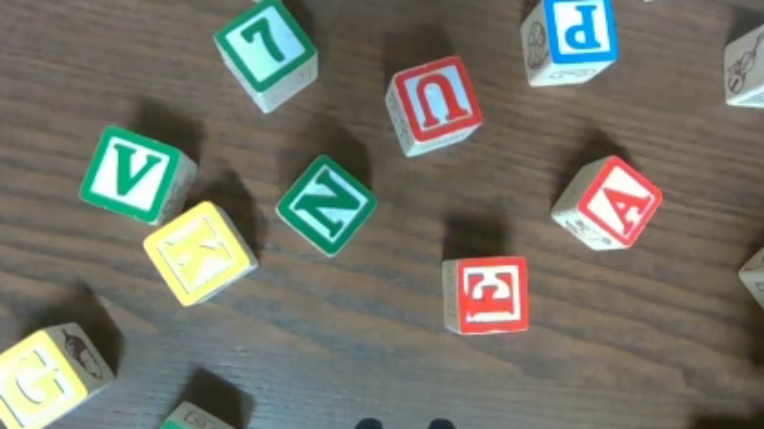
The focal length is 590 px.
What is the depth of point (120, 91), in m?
0.252
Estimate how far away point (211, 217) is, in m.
0.225
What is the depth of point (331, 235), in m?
0.230
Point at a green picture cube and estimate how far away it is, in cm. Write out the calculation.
Position in the image: (328, 204)
Edges: (296, 180), (356, 230)
Size in the image = √((356 − 296)² + (230 − 180)²) = 78 px
True size ≈ 3.0 cm
Depth = focal length × true size / size in the image = 590 × 3.0 / 78 = 22.7 cm
